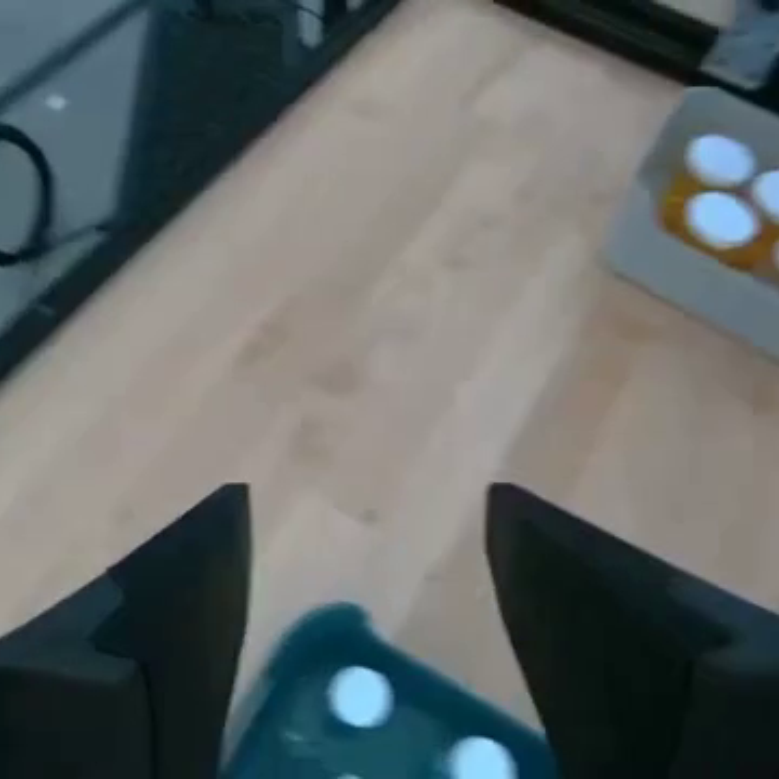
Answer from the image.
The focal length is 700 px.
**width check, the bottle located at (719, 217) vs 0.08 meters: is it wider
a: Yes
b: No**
b

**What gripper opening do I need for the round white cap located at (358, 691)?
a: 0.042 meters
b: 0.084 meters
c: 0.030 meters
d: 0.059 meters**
c

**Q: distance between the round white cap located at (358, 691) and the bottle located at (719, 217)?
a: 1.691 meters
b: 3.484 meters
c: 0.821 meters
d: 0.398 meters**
d

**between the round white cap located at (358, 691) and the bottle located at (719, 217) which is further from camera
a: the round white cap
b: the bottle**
b

